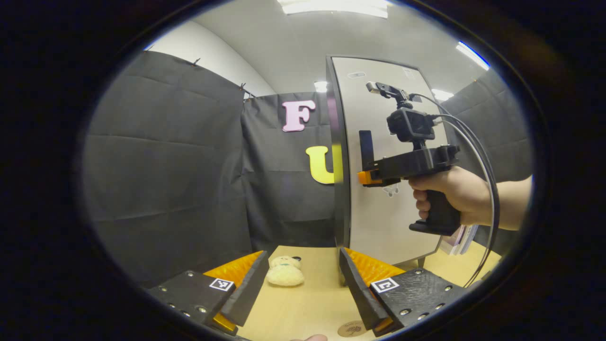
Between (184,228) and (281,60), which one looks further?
(281,60)

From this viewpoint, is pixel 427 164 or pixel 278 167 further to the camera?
pixel 278 167

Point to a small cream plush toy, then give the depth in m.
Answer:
(285, 271), 0.504 m

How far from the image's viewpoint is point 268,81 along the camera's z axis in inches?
91.69

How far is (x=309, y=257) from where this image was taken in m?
0.737

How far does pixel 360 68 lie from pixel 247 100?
1202 millimetres

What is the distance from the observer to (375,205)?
1.241 ft

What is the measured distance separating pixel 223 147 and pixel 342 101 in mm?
871

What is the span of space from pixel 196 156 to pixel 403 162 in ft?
3.088

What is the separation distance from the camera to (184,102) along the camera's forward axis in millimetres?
600

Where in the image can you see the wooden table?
(303, 308)

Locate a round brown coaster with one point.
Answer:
(351, 328)

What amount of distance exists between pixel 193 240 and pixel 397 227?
3.257ft

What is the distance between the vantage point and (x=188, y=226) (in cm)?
62.1

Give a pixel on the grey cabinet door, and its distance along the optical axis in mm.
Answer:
(388,208), 374 mm

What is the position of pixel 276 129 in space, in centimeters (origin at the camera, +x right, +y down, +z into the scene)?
(-22.0, -42.5, 120.5)

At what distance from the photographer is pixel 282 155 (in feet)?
3.734

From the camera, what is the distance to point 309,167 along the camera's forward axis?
1.119 metres

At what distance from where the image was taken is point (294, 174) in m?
1.088

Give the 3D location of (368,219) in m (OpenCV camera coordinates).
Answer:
(0.185, 0.145, 0.382)

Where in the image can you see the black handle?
(365, 147)
